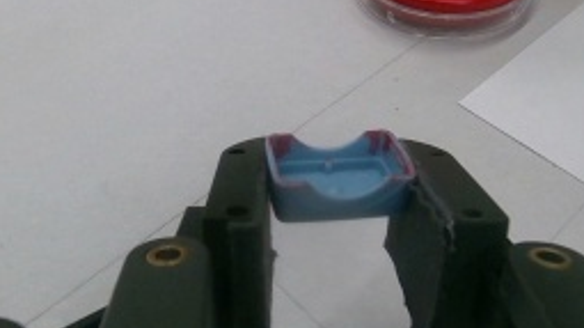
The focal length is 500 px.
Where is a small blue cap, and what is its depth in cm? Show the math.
Position in the image: (337, 177)
Endpoints: (271, 178), (416, 174)
Size in the image = sqrt((416 - 271)**2 + (178 - 174)**2) = 145 px
Real size ~ 2.4 cm
Distance from the camera = focal length * real size / size in the image = 500 * 2.4 / 145 = 8.3 cm
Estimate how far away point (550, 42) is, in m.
0.206
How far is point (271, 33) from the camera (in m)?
0.218
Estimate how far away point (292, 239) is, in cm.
16.1
